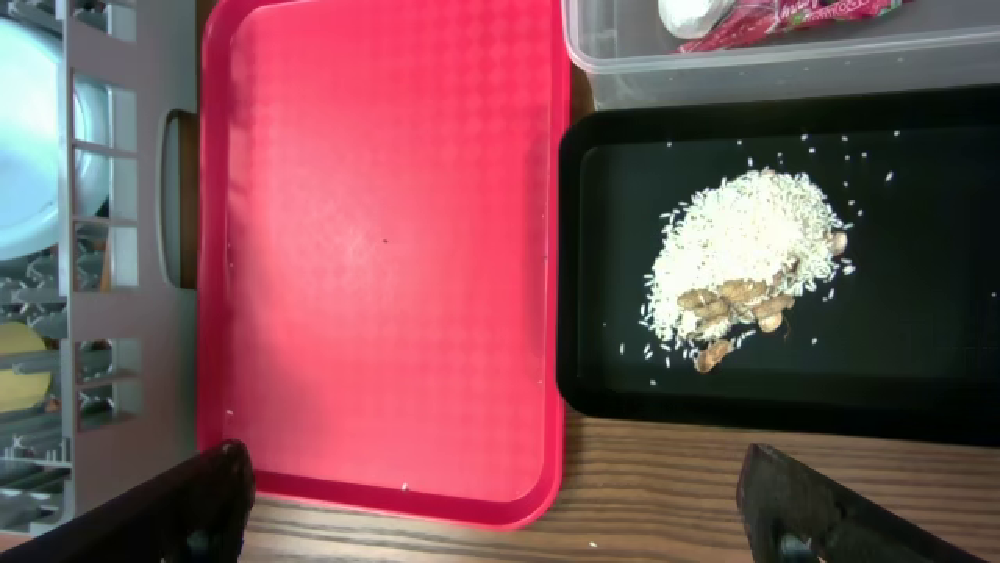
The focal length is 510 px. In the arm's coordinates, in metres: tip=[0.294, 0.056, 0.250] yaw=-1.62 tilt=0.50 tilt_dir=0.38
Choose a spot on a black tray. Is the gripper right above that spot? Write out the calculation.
Black tray: at (894, 377)
Where the gripper would land: (581, 342)
Offset right in the image ~ 0.184 m
Offset up in the image ~ -0.016 m
Image right, in the arm's axes = (cos(yaw), sin(yaw)) = (cos(-1.62), sin(-1.62)) = (-0.049, -0.999)
Image up, in the arm's axes = (-sin(yaw), cos(yaw)) = (0.999, -0.049)
Move = offset right * image right + offset up * image up = 0.184 * (-0.049, -0.999) + (-0.016) * (0.999, -0.049) = (-0.025, -0.183) m
Target = tip + move = (0.294, 0.056) + (-0.025, -0.183) = (0.269, -0.127) m
Distance to move = sqrt((-0.025)**2 + (-0.183)**2) = 0.185 m
Lined up (within 0.02 m)? 0.185 >= 0.02, so no
